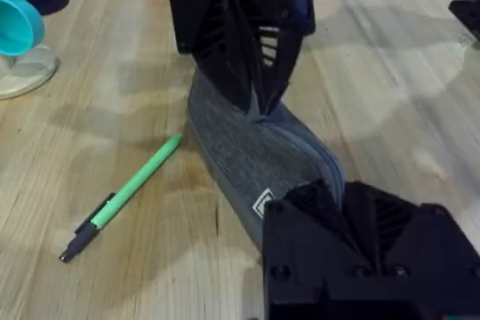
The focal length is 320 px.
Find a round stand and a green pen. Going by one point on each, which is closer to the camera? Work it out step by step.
Round stand: pixel (9, 76), depth ≈ 36.4 cm
Green pen: pixel (116, 200), depth ≈ 27.1 cm
Depths: 27.1 < 36.4
Closer: green pen
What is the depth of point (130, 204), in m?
0.279
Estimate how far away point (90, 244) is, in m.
0.256
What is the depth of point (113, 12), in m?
0.472
